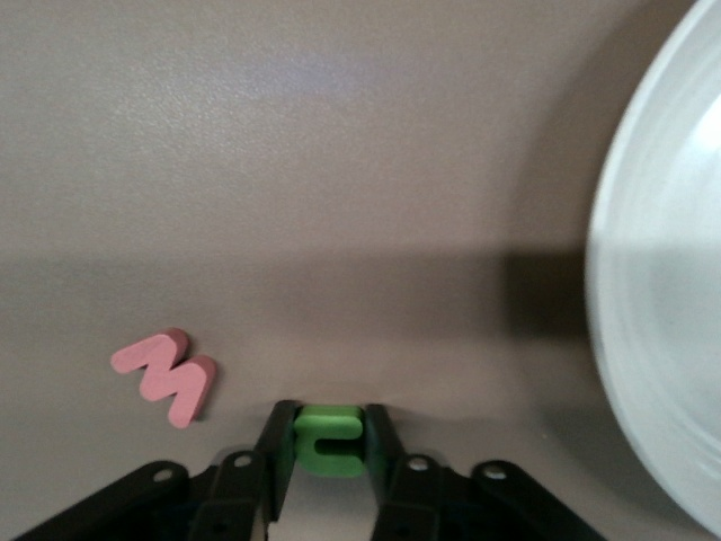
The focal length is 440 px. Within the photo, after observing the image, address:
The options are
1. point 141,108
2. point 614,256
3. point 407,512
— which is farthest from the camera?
point 141,108

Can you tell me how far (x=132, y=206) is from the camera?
0.492 ft

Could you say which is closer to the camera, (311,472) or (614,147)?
(614,147)

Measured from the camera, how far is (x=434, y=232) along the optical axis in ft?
0.470

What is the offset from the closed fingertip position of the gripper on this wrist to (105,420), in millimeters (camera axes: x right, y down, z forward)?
(-88, -3, 1)

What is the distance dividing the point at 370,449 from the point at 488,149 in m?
0.101

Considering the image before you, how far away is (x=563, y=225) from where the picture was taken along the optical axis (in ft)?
0.455

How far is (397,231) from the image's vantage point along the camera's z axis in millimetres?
144

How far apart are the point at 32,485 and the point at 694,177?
259mm

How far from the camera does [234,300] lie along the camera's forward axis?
153 mm

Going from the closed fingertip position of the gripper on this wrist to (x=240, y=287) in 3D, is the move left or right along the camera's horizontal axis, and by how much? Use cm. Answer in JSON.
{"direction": "left", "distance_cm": 3.2}

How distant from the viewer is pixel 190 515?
0.105 m

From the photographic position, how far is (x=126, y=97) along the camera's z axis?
0.144 metres

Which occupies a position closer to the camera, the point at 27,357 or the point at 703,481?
the point at 703,481

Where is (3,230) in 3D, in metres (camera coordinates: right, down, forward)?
(-0.129, -0.015, 0.155)

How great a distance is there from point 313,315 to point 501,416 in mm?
74

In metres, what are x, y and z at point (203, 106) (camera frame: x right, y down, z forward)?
(-0.053, -0.055, 0.143)

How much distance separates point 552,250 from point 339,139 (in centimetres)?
7.8

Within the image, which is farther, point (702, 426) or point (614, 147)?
point (702, 426)

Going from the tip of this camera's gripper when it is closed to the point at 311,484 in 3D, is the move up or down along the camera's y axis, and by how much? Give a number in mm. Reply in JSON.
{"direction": "down", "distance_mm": 19}

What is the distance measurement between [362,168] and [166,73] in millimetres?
72

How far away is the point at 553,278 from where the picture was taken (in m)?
0.142

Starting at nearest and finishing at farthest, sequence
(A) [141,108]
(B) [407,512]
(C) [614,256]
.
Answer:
(B) [407,512]
(C) [614,256]
(A) [141,108]

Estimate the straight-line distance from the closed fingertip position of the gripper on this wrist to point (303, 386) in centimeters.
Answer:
2.3

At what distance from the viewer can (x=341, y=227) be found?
146mm

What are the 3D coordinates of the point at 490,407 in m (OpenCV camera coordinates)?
(0.044, 0.047, 0.151)

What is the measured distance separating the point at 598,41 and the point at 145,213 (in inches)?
6.11
